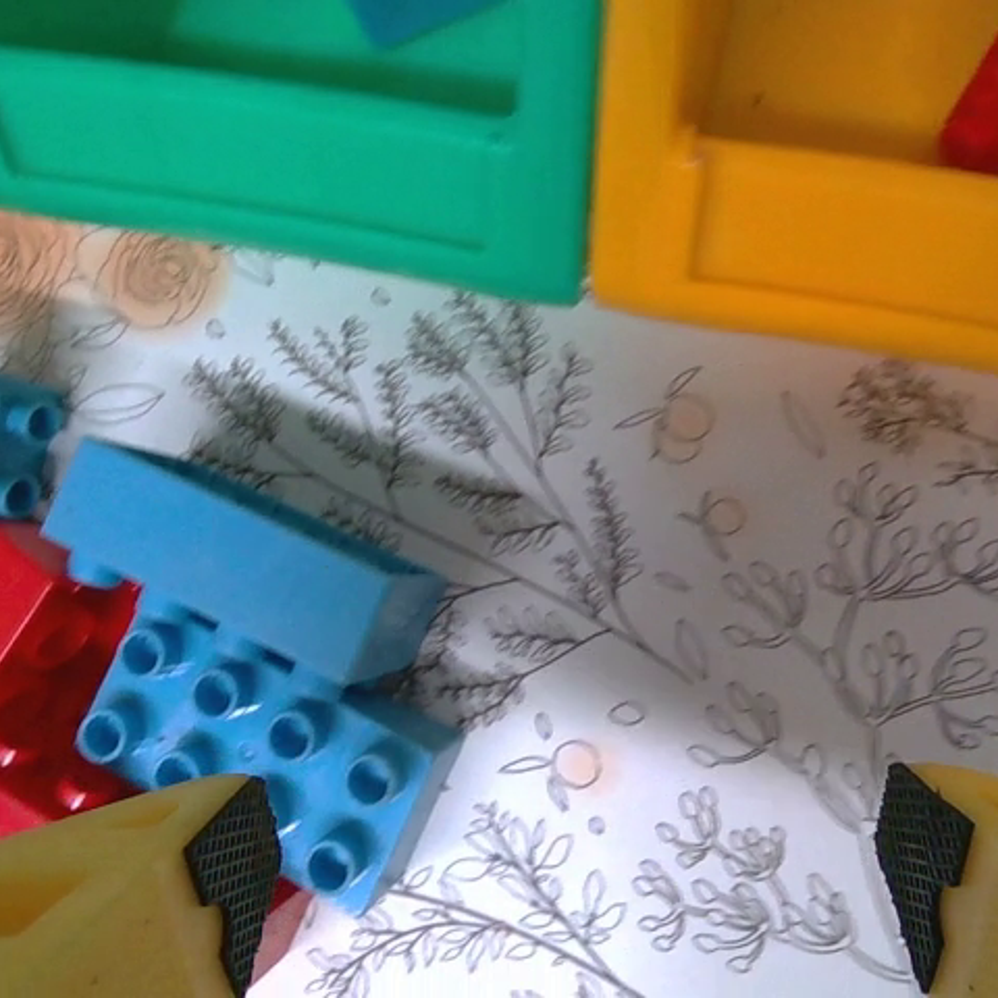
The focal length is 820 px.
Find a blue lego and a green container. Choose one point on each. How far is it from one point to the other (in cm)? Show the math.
Blue lego: at (300, 587), depth ≈ 13.3 cm
Green container: at (254, 123), depth ≈ 13.1 cm
Offset across the image ≈ 7.6 cm
Depth offset = 13.3 - 13.1 = 0.2 cm
Total distance = sqrt(offset across the image^2 + depth offset^2) = sqrt(7.6^2 + 0.2^2) = 7.6 cm
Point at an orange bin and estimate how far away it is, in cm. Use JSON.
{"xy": [776, 196], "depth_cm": 11.5}
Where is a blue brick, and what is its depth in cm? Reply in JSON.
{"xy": [190, 705], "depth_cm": 14.1}
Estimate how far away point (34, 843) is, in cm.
7.3
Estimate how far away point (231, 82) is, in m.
0.129
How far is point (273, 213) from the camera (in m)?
0.138
